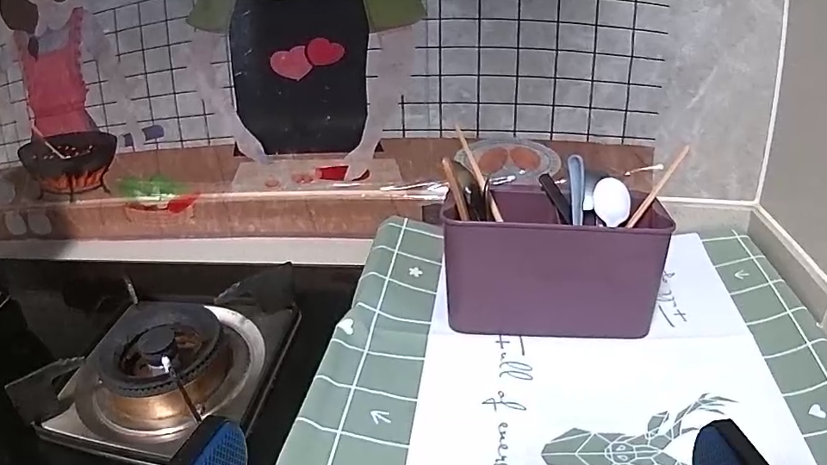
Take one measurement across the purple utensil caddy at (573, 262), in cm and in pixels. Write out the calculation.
Real size ≈ 18.2 cm
Edge pixels: (444, 259), (664, 265)
Apparent size = √((664 − 444)² + (265 − 259)²) = 220 px
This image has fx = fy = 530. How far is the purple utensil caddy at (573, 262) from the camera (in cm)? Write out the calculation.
Depth = focal length × real size ÷ apparent size = 530 × 18.2 ÷ 220 = 43.8 cm
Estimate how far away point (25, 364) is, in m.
0.40
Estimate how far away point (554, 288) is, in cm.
43.4
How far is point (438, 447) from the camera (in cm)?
35.2
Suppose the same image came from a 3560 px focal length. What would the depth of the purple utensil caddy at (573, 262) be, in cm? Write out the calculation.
Depth = focal length × real size ÷ apparent size = 3560 × 18.2 ÷ 220 = 294.5 cm
